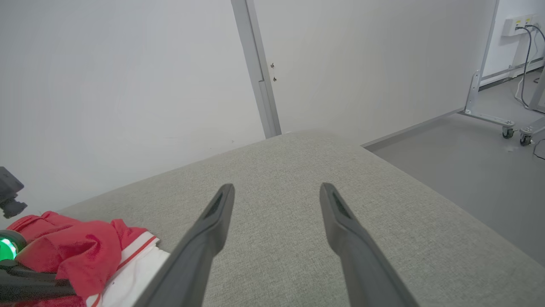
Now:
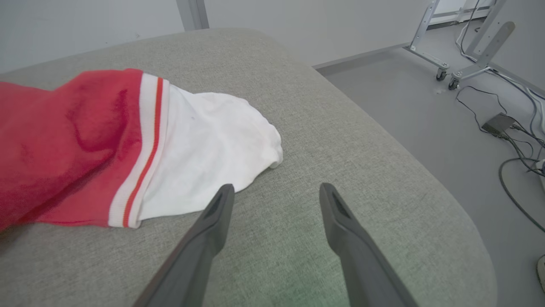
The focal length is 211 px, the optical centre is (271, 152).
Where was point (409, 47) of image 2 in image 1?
[464, 112]
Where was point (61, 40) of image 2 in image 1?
[178, 146]
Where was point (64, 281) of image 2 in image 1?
out of view
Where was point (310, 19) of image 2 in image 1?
[359, 105]
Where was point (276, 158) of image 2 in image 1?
hidden
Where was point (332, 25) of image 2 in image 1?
[379, 106]
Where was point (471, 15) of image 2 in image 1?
[525, 69]
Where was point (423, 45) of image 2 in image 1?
[479, 106]
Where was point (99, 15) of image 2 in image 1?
[205, 127]
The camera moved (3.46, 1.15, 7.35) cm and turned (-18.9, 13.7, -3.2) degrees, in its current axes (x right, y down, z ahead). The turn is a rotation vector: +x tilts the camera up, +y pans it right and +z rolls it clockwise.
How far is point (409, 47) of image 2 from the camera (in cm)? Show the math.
Same point in image 1: (464, 112)
Lens distortion: too large to triangulate
Depth by eye ≈ 106.2 cm
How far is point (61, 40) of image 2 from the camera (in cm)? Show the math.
Same point in image 1: (178, 146)
Lens distortion: too large to triangulate
Depth by eye ≈ 38.6 cm
